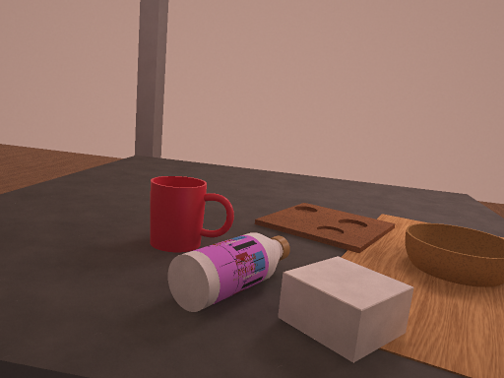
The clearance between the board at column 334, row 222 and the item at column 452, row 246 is 5.4 cm.
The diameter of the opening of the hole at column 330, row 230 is 4.4 cm.
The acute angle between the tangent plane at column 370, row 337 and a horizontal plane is 90 degrees.
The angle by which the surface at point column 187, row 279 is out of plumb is 0 degrees.
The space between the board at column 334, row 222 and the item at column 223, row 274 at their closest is 13.5 cm.
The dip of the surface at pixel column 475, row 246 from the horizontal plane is 74 degrees.
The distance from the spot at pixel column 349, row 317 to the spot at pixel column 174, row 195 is 28.5 cm.
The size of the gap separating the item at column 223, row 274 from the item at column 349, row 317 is 4.5 cm.
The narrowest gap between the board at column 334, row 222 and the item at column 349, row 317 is 16.8 cm.
